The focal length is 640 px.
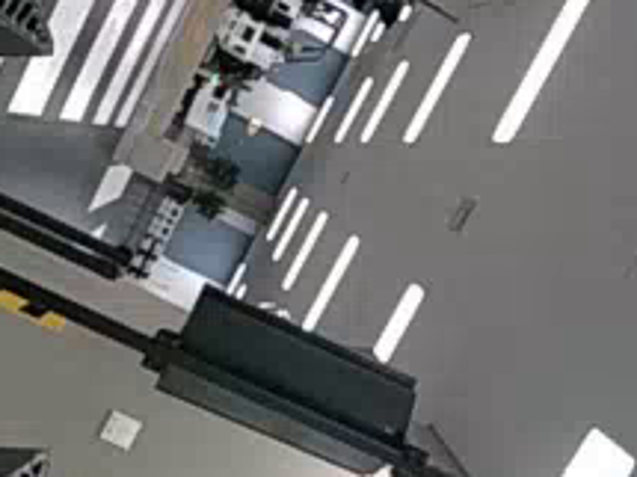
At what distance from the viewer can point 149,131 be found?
6577 mm

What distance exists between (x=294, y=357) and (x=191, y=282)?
10.874m

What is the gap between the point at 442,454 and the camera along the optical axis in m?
3.016

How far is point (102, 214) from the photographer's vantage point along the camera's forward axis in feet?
23.306

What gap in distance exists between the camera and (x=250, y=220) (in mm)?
12439

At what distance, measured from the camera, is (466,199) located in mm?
4444

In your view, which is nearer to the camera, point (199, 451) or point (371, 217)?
point (199, 451)

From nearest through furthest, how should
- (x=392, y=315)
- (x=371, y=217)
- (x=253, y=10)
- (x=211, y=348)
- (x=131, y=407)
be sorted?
(x=211, y=348) → (x=131, y=407) → (x=392, y=315) → (x=371, y=217) → (x=253, y=10)

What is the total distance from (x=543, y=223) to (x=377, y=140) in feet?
15.350

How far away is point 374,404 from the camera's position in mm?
1832

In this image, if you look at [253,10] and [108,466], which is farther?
[253,10]

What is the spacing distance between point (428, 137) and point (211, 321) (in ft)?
14.881

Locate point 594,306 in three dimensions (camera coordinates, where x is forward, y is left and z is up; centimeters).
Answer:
(268.6, -113.4, -28.4)

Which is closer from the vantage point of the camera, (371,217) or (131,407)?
(131,407)

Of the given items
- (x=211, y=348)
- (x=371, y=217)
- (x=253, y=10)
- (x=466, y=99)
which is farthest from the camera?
(x=253, y=10)

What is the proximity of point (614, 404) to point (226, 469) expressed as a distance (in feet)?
4.769

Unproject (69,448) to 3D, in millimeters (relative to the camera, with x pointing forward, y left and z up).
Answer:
(2361, 942, -797)

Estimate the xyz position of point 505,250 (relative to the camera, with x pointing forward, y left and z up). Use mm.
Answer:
(3615, -1033, -68)

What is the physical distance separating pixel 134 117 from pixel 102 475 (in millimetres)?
4739

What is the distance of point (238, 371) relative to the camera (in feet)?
5.722

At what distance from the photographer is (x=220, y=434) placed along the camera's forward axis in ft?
7.967

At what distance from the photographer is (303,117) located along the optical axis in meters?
12.219

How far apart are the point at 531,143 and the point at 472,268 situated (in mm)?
836
